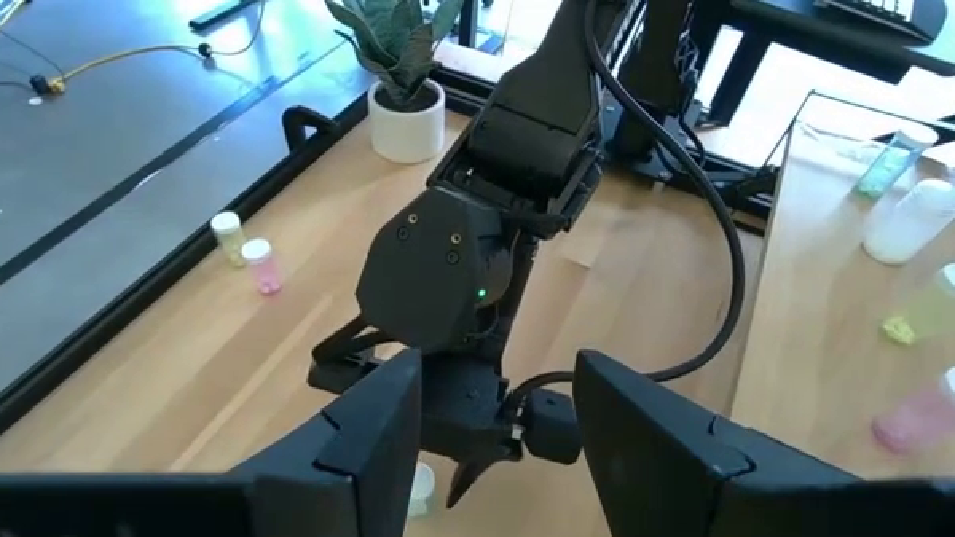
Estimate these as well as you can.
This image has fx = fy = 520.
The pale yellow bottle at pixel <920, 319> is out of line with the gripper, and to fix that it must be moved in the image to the left.
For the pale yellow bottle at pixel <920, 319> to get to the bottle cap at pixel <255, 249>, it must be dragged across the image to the left.
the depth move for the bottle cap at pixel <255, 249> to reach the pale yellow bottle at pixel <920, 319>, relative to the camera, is closer
